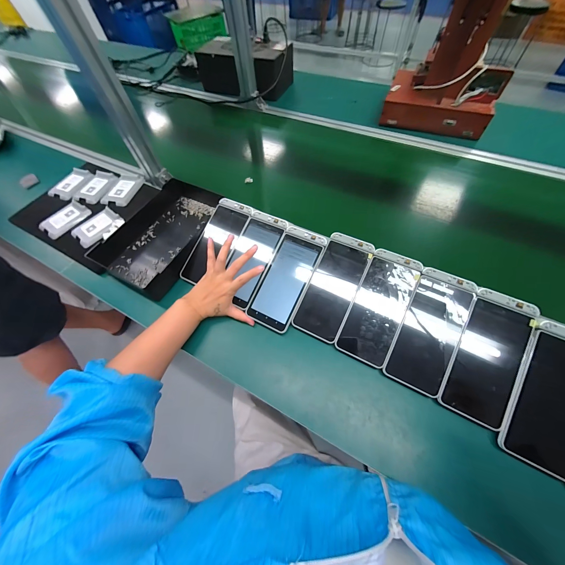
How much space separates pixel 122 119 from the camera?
1.647ft

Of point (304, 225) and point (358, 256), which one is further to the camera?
point (304, 225)

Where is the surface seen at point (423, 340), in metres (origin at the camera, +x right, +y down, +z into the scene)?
(0.216, 0.089, 0.364)

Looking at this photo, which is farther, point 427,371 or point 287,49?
point 287,49

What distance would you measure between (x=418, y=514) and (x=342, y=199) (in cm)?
130.2

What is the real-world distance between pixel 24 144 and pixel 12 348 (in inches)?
28.07

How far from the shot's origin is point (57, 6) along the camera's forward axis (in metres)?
0.36

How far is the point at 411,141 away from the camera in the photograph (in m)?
0.75

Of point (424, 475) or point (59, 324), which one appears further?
point (59, 324)

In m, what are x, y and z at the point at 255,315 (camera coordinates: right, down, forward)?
(-0.047, 0.058, 0.420)

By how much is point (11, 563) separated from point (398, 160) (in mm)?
1378

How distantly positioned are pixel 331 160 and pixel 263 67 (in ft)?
1.95

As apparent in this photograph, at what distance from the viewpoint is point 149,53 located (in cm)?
108.7

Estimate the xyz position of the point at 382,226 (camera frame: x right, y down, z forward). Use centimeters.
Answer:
(52.9, -29.6, 125.7)

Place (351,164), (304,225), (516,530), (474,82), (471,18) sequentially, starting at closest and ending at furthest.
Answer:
(516,530), (471,18), (474,82), (351,164), (304,225)

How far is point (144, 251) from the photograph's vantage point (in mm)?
520

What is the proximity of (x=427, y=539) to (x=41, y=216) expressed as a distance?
0.92 meters

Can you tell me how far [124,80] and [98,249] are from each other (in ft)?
3.06

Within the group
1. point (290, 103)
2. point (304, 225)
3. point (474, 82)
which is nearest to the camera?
point (474, 82)

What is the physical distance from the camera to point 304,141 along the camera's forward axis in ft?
4.05

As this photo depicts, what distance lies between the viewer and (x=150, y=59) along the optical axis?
3.570 ft

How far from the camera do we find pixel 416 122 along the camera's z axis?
674 millimetres

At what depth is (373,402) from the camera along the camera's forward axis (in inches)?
14.01
